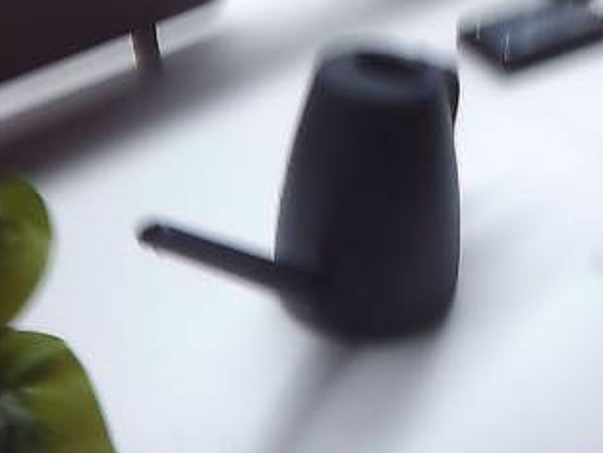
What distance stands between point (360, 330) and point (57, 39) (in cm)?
39.3

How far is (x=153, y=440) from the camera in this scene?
55.0cm

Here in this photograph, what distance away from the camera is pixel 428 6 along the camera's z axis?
995mm

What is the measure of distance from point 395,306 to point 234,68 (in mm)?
389

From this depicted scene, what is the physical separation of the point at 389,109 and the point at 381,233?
0.083 meters

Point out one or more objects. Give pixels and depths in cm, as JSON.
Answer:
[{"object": "can", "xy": [368, 200], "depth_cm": 54.6}]

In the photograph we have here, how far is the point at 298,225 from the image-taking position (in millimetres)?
579

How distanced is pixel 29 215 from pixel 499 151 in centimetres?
54.1

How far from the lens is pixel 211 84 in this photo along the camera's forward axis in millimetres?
866

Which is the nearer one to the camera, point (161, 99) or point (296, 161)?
point (296, 161)

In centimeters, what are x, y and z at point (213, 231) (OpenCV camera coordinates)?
(-6.8, 0.4, 70.0)

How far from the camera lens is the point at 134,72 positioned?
88.1 centimetres

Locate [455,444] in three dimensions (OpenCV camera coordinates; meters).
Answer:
(0.095, 0.136, 0.541)

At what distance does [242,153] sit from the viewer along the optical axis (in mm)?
778

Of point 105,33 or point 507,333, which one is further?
point 105,33

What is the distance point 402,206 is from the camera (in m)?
0.552

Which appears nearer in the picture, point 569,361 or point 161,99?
point 569,361

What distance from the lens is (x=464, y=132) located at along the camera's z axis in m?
0.803
